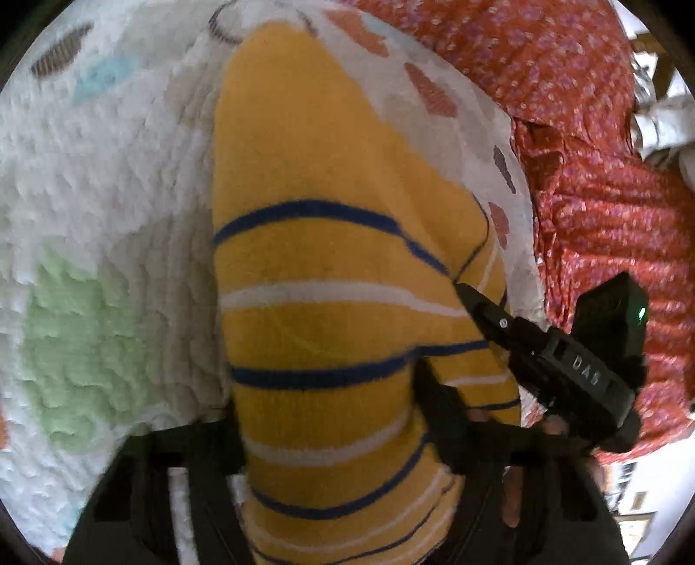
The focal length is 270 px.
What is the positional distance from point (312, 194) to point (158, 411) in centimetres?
11.3

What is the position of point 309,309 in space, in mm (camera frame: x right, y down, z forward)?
(-9, 4, 68)

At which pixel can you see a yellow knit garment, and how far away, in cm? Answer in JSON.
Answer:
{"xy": [313, 183], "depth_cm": 7.5}

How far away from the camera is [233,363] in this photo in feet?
0.228

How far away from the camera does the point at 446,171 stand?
236 mm

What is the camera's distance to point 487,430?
0.210ft

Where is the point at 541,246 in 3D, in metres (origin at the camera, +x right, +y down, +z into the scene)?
(0.350, -0.083, 0.380)

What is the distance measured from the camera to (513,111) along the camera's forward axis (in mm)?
372

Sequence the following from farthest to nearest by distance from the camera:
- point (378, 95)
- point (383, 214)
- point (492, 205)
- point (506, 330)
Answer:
point (492, 205), point (378, 95), point (506, 330), point (383, 214)

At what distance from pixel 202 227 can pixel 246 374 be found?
0.081m

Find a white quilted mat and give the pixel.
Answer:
[109,183]

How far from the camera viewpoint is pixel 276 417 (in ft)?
0.208

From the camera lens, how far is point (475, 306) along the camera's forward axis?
15.2 centimetres

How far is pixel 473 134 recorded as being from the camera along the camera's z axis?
0.287 metres

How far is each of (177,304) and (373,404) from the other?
0.093 m

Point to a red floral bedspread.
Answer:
[608,217]

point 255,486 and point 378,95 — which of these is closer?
point 255,486

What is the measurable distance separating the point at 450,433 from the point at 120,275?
143 mm

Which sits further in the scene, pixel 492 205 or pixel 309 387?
pixel 492 205

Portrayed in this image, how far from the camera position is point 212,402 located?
0.347 ft
